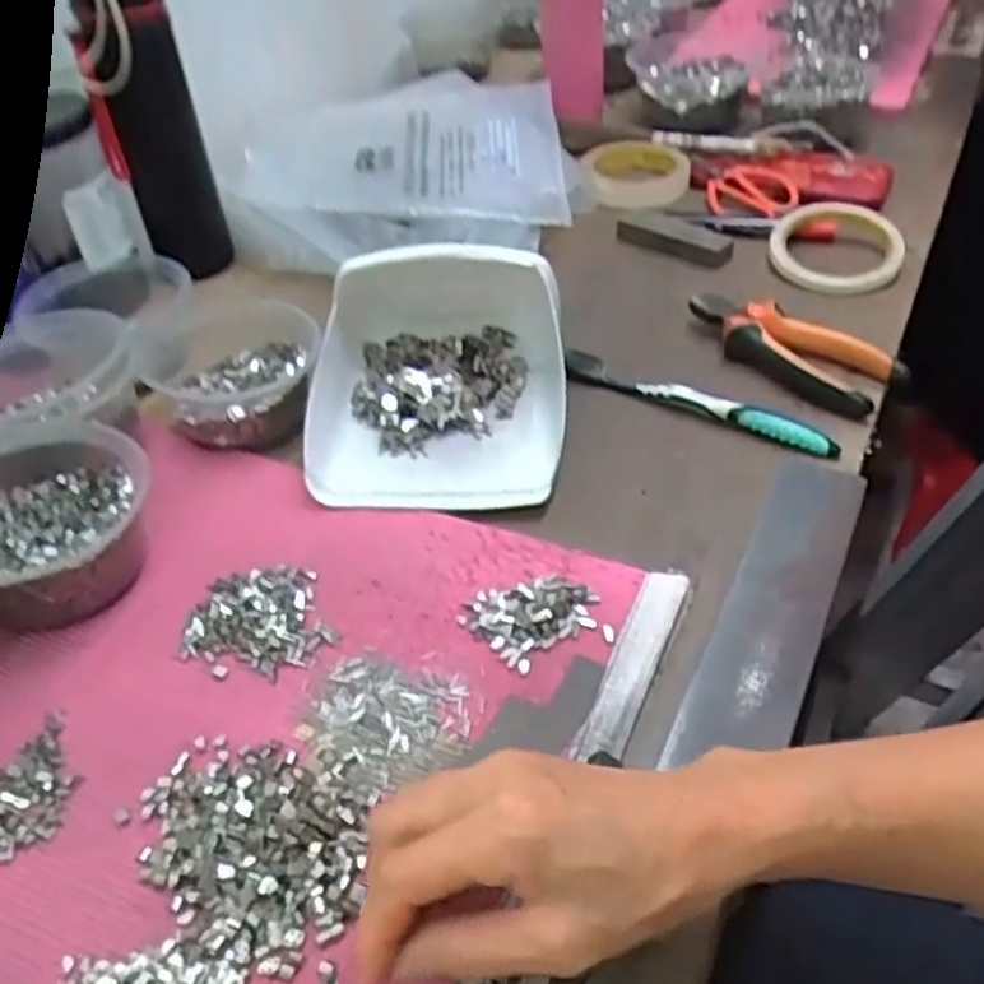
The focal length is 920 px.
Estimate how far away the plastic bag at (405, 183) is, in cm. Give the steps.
Edges: (239, 187), (564, 160)
Physical size across the line of sight ≈ 29.0 cm
Size in the image = √((564 - 239)² + (187 - 160)²) = 326 px
Depth = focal length × physical size / size in the image = 920 × 29.0 / 326 = 81.8 cm
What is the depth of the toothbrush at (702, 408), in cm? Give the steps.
Edges: (564, 360), (840, 448)
Physical size across the line of sight ≈ 18.3 cm
Size in the image = √((840 - 564)² + (448 - 360)²) = 290 px
Depth = focal length × physical size / size in the image = 920 × 18.3 / 290 = 58.1 cm
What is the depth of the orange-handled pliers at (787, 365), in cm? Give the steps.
Edges: (693, 296), (904, 386)
Physical size across the line of sight ≈ 15.5 cm
Size in the image = √((904 - 693)² + (386 - 296)²) = 229 px
Depth = focal length × physical size / size in the image = 920 × 15.5 / 229 = 62.3 cm
